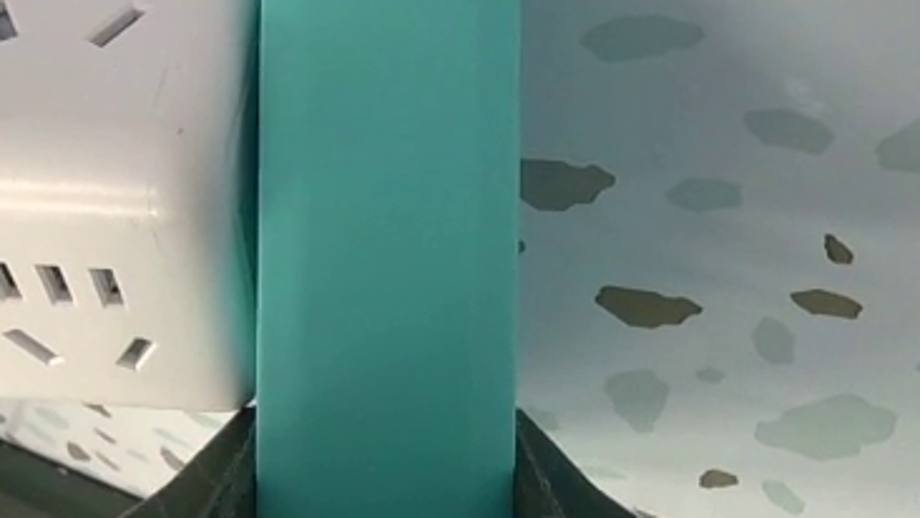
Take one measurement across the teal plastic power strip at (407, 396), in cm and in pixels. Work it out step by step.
Physical size ≈ 2.9 cm
Edges: (260, 395), (514, 397)
Apparent size = sqrt((514 - 260)^2 + (397 - 395)^2) = 254 px
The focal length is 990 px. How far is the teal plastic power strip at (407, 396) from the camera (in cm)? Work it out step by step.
Distance = focal length * physical size / apparent size = 990 * 2.9 / 254 = 11.3 cm
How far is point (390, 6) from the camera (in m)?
0.112
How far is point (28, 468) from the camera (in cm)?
46.9
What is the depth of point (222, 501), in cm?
10.6
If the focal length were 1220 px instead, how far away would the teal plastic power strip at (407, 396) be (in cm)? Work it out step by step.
Distance = focal length * physical size / apparent size = 1220 * 2.9 / 254 = 13.9 cm
